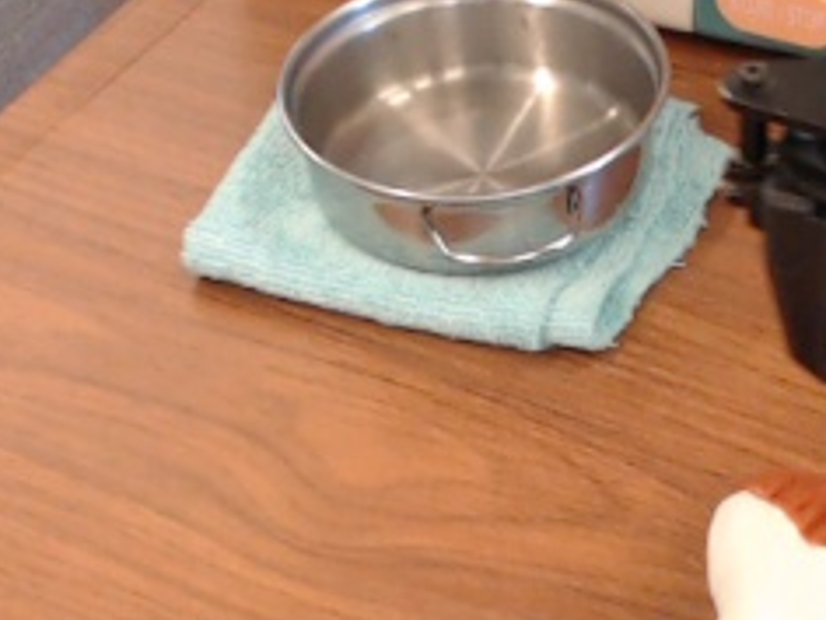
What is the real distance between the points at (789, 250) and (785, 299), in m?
0.014
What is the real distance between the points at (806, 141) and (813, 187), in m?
0.010
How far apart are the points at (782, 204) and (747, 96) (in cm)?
2.2
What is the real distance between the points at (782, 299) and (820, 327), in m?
0.010
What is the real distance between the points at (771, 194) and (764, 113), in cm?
1.6
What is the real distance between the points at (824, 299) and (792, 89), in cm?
4.3
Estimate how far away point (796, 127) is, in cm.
41.2
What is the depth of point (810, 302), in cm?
42.5
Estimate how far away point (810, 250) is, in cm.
41.4
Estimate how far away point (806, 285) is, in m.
0.421
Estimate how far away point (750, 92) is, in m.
0.403
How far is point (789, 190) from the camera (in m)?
0.407
